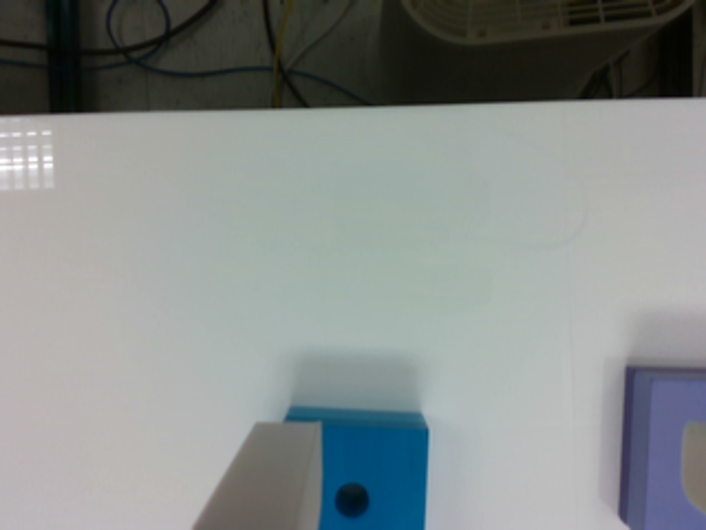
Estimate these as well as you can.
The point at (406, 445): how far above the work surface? 1.1 inches
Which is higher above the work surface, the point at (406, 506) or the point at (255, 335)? the point at (406, 506)
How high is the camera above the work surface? 13.2 inches
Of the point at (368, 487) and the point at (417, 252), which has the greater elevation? the point at (368, 487)
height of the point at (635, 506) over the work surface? 0.6 inches
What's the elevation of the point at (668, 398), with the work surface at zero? 1.0 inches
